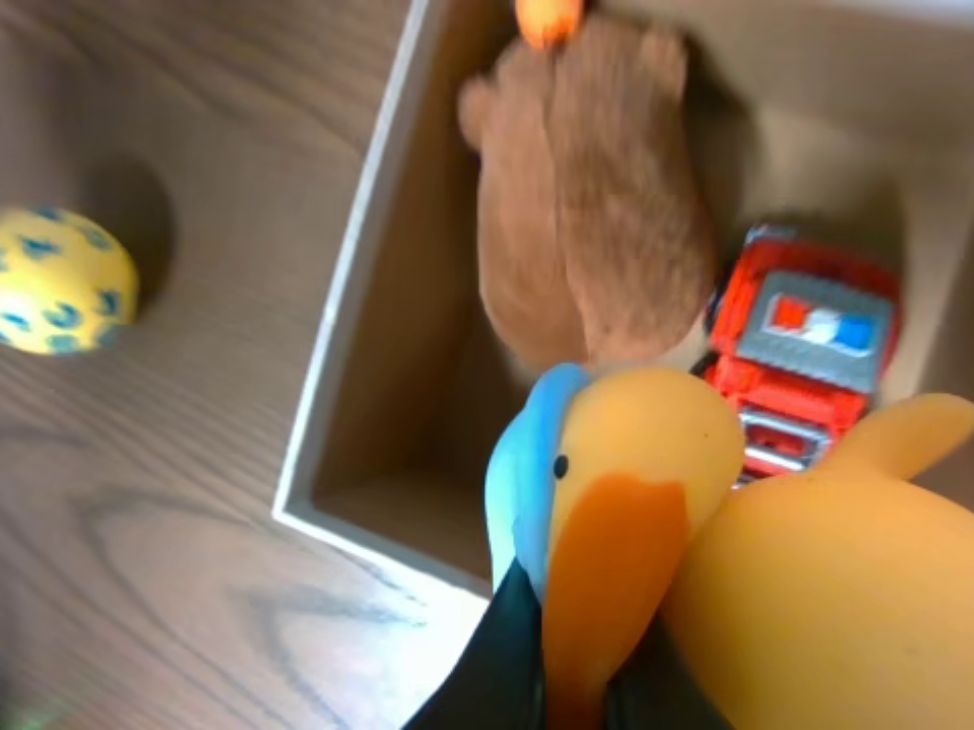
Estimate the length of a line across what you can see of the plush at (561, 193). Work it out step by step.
Physical span: about 6.5 cm
Edges: (477, 204), (693, 178)
Span in pixels = sqrt((693 - 477)^2 + (204 - 178)^2) = 218 px
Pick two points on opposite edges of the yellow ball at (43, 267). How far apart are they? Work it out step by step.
Physical span: about 6.1 cm
Edges: (43, 209), (43, 353)
Span in pixels = 353 - 209 = 144 px
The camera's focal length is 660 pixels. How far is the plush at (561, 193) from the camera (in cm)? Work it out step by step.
Depth = focal length * physical span / span in pixels = 660 * 6.5 / 218 = 19.7 cm
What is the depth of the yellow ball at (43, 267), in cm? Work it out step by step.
Depth = focal length * physical span / span in pixels = 660 * 6.1 / 144 = 28.0 cm
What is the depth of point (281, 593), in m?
0.306
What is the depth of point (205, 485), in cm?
31.3
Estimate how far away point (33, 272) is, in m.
0.266
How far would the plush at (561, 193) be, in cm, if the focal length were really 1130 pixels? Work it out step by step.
Depth = focal length * physical span / span in pixels = 1130 * 6.5 / 218 = 33.7 cm
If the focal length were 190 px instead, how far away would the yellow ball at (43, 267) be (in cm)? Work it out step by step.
Depth = focal length * physical span / span in pixels = 190 * 6.1 / 144 = 8.0 cm
